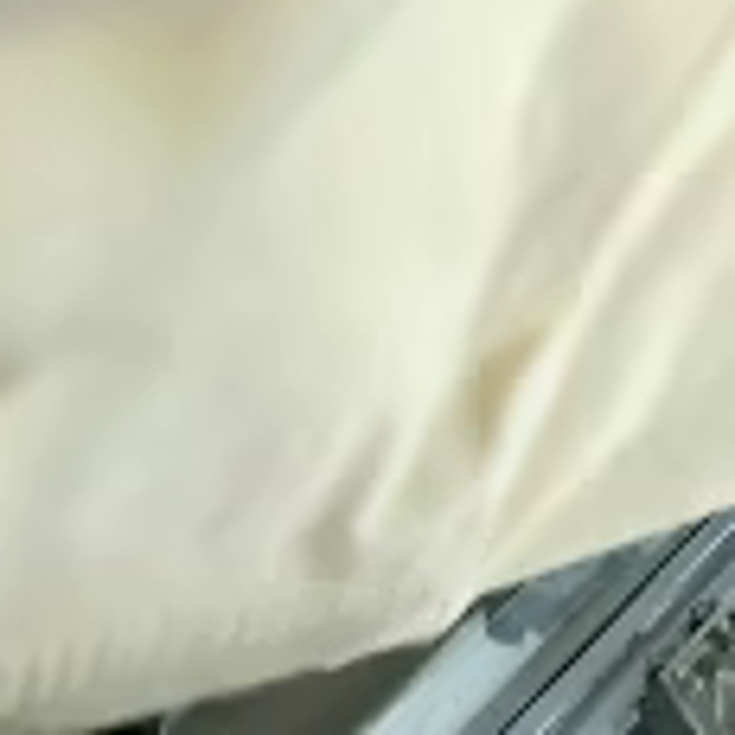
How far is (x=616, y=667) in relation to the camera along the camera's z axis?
14.81 inches

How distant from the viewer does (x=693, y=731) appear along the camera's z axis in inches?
15.36

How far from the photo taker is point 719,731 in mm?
387

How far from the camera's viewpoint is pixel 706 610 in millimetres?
411

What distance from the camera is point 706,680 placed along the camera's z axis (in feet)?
1.307

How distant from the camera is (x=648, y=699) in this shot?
0.402 meters
